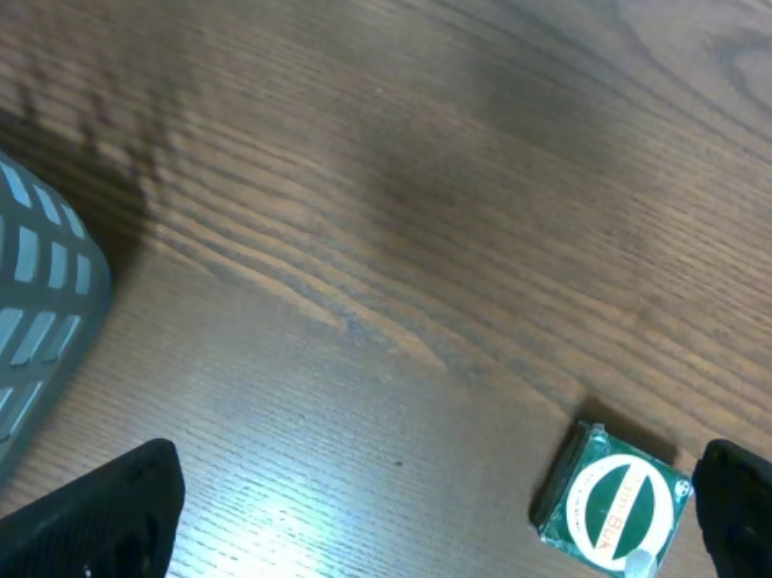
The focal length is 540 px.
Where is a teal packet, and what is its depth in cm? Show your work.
Pixel: (606, 513)
Endpoints: (550, 473), (673, 534)
Span in the image = √((673 − 550)² + (534 − 473)²) = 137 px
Actual span ≈ 6.7 cm
Depth = focal length × actual span / span in the image = 540 × 6.7 / 137 = 26.4 cm
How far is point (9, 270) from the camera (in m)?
0.179
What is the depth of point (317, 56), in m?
0.313
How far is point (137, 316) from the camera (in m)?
0.282
